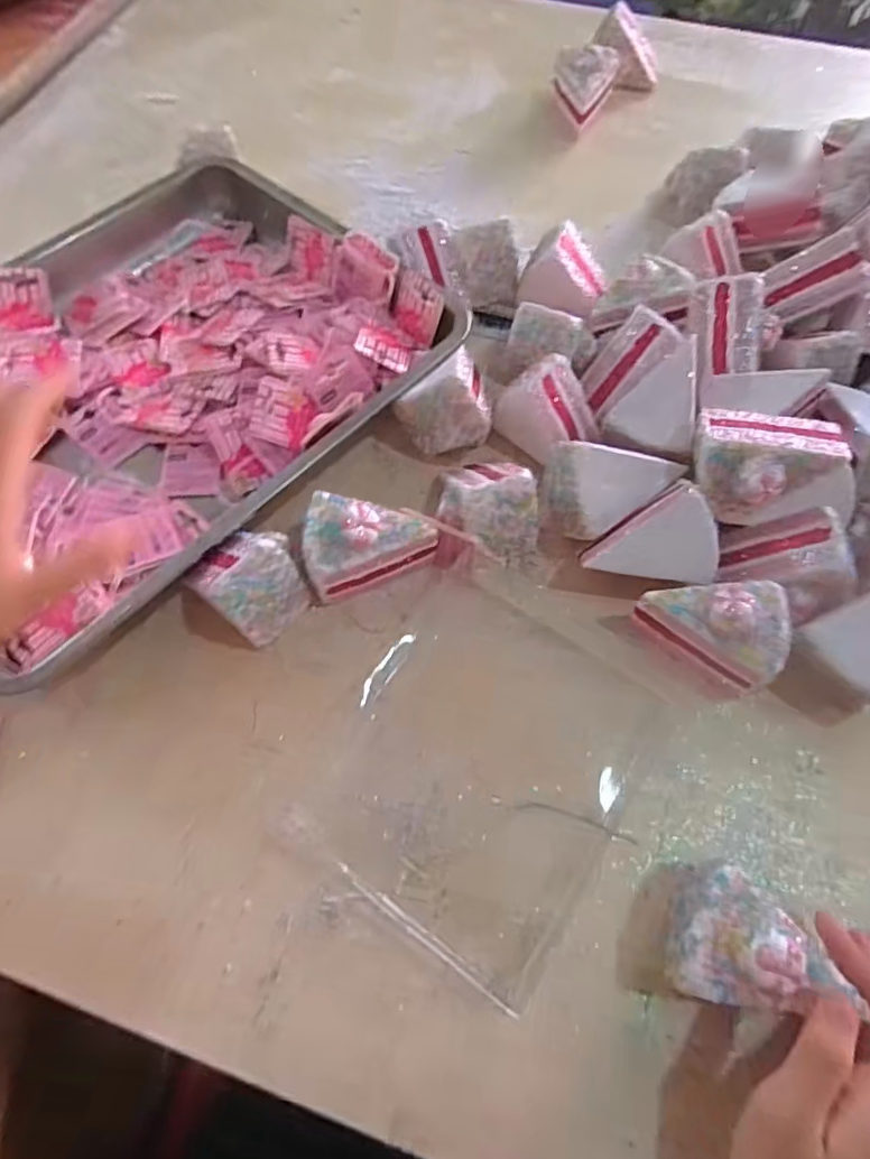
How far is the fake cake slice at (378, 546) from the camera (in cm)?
43.0
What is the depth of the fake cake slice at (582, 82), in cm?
69.2
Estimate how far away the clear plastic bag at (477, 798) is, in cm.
39.0
